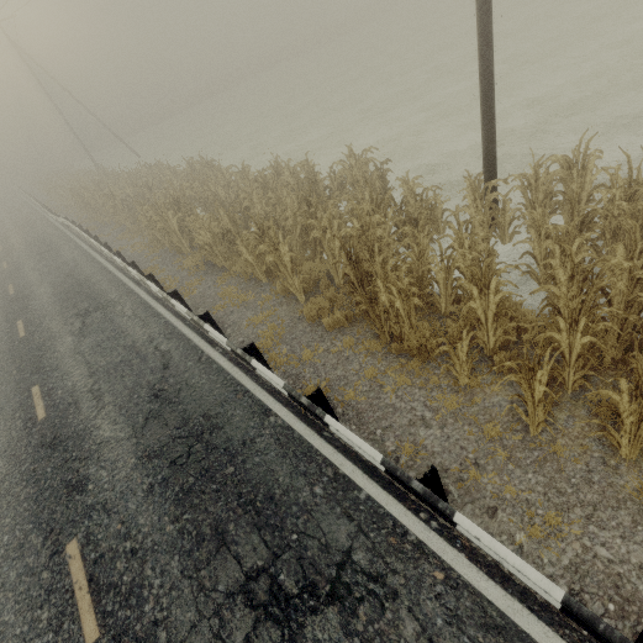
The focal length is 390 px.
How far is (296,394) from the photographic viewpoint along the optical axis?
5.67m

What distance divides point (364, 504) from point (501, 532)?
1.61 m

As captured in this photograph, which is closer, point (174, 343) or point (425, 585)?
point (425, 585)

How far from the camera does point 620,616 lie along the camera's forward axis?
135 inches

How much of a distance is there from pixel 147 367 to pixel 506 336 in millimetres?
7627

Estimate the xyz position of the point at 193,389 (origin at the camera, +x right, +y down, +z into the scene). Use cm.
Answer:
(-258, 138, 797)

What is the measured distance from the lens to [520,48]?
21626mm

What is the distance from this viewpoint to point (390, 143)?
17.1 meters

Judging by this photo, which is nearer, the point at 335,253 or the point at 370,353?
the point at 370,353

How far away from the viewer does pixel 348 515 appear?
4.89m

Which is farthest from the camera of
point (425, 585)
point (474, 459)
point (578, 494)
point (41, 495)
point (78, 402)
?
point (78, 402)

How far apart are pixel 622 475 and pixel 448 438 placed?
6.41ft

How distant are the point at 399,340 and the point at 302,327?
91.0 inches

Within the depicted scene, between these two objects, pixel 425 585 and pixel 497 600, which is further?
pixel 425 585

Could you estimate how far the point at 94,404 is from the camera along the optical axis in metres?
8.75

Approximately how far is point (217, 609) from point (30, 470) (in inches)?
219

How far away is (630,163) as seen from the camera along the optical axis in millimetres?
5927

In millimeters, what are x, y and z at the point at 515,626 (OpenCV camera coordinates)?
(1813, 2853, 3534)

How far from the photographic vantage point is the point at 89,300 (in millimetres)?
13801

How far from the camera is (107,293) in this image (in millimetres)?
13772

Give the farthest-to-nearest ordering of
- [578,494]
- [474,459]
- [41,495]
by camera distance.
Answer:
1. [41,495]
2. [474,459]
3. [578,494]
